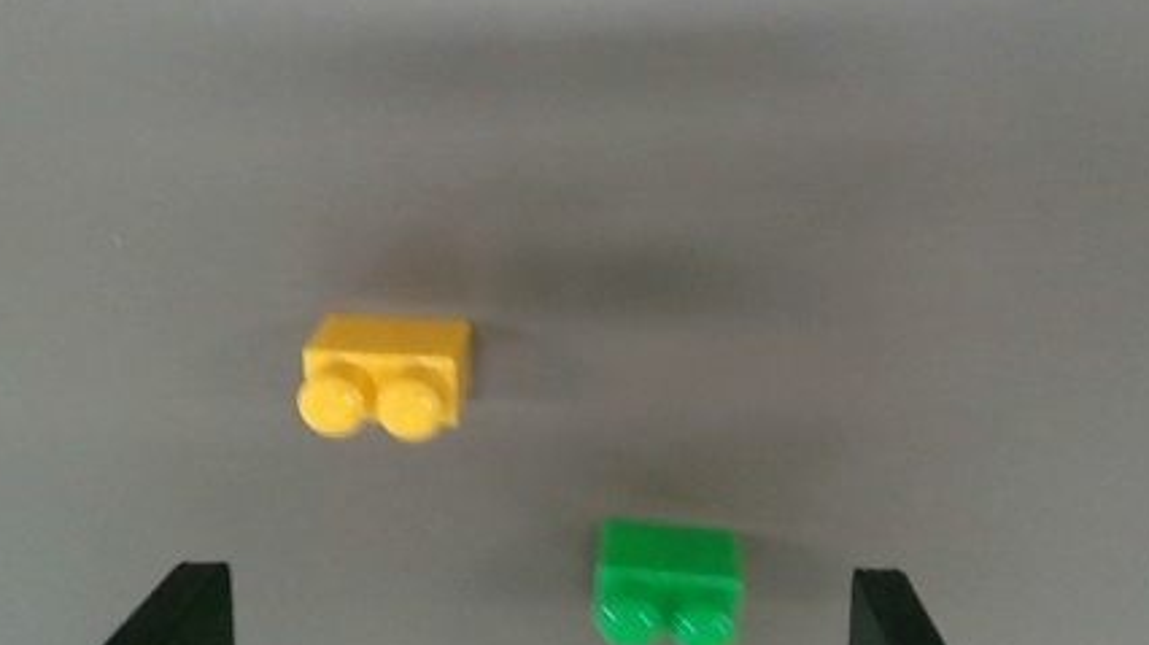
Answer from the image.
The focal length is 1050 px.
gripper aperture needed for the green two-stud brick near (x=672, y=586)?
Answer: 0.065 meters
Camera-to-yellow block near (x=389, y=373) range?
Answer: 0.426 meters
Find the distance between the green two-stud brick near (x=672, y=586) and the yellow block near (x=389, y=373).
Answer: 0.155 meters
